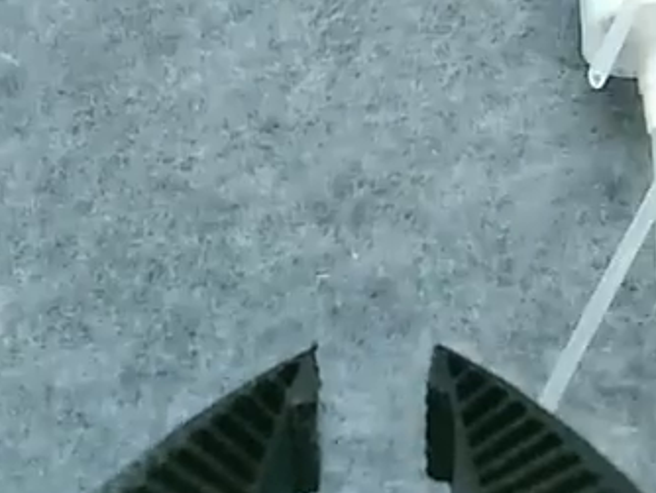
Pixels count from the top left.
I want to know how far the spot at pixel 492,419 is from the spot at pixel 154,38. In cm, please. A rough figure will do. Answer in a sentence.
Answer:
In the real scene, the spot at pixel 492,419 and the spot at pixel 154,38 are separated by 13 cm, point to point.
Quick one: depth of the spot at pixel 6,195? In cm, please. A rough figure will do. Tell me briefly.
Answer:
The depth of the spot at pixel 6,195 is 21 cm.
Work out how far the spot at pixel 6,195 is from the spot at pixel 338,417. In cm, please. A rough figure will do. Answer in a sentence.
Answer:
From the spot at pixel 6,195 to the spot at pixel 338,417 it is 10 cm.
